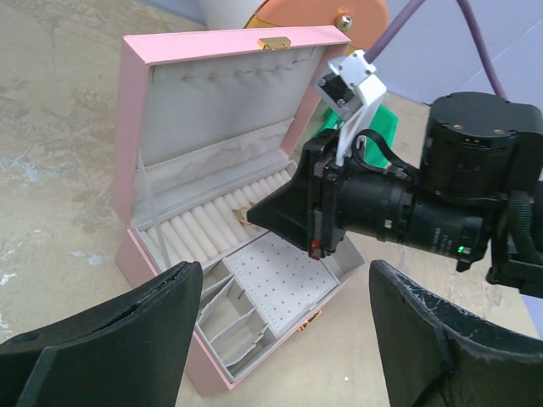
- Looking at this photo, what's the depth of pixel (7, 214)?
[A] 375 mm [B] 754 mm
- A
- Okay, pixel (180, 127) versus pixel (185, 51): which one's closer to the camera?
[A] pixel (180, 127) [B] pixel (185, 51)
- B
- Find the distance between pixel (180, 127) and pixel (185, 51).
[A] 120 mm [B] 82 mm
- B
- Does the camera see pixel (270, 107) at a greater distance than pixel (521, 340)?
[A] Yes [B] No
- A
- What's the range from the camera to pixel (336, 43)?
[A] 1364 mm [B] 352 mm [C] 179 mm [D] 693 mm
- B
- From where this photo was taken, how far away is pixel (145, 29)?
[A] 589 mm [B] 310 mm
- A
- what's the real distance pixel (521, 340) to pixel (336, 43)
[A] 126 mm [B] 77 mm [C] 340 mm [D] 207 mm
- C
